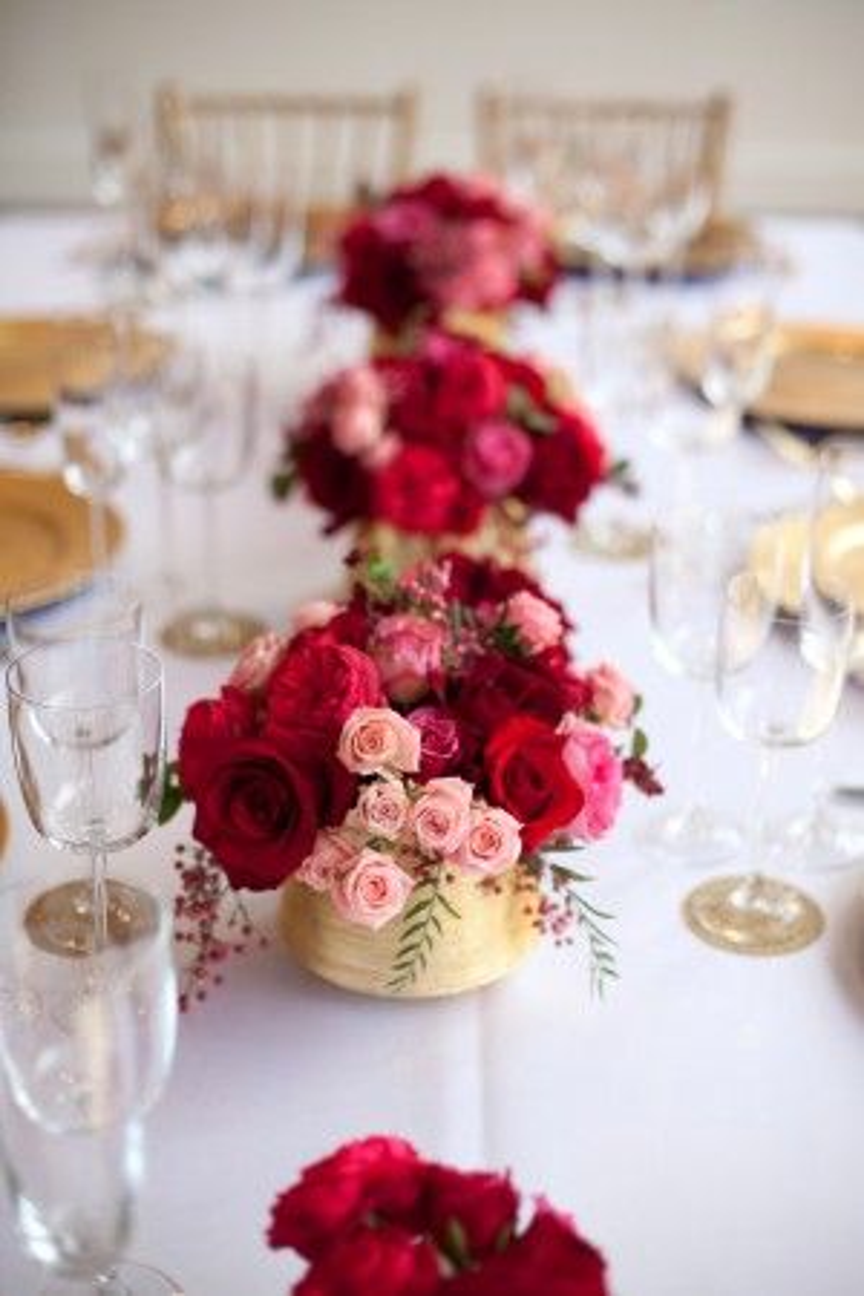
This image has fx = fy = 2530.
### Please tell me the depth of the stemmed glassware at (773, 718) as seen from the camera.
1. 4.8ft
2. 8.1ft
1

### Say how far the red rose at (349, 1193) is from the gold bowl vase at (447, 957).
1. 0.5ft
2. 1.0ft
2

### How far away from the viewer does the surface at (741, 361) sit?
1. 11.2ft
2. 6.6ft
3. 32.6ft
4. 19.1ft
2

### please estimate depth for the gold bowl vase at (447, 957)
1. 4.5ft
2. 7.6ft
1

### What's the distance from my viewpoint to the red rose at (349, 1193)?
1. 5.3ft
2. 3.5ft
2

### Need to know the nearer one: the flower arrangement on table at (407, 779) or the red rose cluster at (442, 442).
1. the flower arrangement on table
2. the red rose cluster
1

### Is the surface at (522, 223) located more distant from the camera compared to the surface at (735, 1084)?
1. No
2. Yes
2

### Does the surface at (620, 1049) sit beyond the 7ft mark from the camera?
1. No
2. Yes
1

